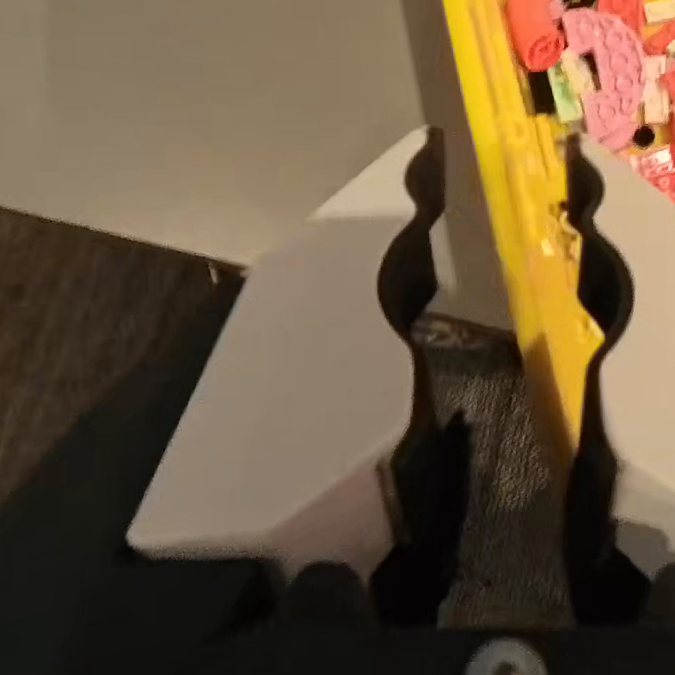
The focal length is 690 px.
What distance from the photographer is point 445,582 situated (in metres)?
0.856

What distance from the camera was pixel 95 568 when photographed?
0.073 metres

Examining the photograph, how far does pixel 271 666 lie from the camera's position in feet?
0.193

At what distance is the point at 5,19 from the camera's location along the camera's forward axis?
31.0 cm

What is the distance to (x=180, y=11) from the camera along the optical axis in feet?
0.927

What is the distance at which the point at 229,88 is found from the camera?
27.1 centimetres

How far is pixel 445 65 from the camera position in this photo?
242 millimetres

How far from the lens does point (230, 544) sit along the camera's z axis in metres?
0.072

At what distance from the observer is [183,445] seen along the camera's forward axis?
8.1cm
